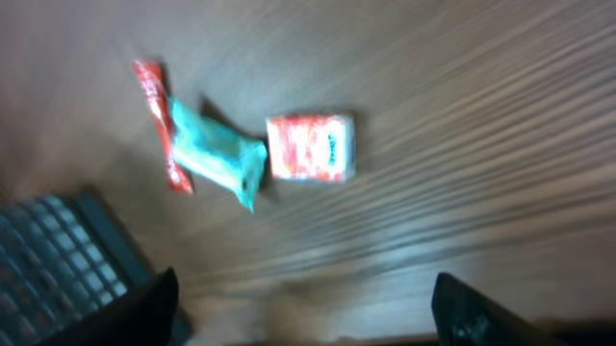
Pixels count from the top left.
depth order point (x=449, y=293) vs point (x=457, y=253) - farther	Point (x=457, y=253).
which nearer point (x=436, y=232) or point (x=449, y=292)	Point (x=449, y=292).
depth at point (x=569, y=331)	252 mm.
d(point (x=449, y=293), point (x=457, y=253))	214 mm.
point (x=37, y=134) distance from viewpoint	530 mm.
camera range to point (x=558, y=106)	205 mm.
